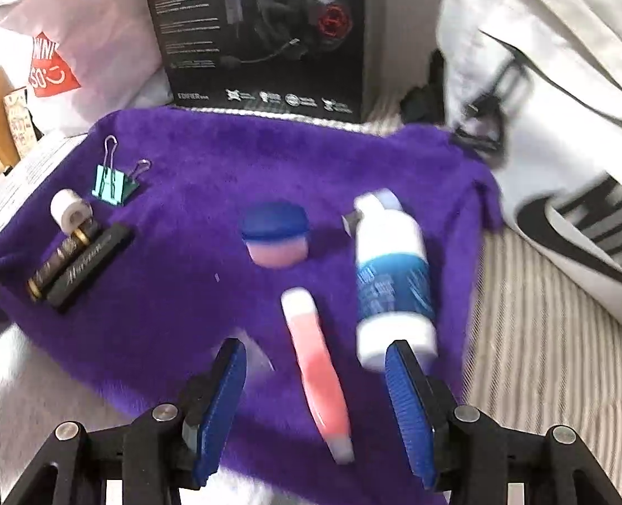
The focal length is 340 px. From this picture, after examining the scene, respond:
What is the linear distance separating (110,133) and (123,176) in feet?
0.269

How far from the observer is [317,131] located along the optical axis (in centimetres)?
22.9

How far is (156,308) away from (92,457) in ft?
0.440

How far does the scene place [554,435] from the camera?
5.9 cm

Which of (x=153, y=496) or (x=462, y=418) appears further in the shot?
(x=462, y=418)

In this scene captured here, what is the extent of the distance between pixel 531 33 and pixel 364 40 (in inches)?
5.31

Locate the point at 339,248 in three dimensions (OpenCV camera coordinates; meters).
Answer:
(0.017, -0.002, 0.206)

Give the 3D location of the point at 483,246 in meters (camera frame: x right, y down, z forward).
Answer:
(0.115, -0.005, 0.209)

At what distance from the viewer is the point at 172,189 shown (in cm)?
24.9

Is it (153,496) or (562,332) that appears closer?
(153,496)

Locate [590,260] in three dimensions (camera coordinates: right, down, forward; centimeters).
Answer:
(16.5, 0.3, 15.3)

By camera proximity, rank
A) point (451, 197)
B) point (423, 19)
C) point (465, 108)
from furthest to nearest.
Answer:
point (423, 19), point (451, 197), point (465, 108)

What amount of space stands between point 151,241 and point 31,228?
0.125 m

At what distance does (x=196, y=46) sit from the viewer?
269 millimetres

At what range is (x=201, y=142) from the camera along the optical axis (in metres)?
0.262

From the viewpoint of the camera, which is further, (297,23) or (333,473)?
(297,23)

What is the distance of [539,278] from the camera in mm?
191

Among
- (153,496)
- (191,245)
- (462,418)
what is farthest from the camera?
(191,245)

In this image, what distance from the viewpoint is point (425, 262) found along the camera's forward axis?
0.164 metres

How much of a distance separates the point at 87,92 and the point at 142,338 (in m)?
0.269

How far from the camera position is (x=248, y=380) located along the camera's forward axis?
161 millimetres

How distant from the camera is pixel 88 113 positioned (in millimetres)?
297

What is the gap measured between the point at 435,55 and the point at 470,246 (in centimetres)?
23.0
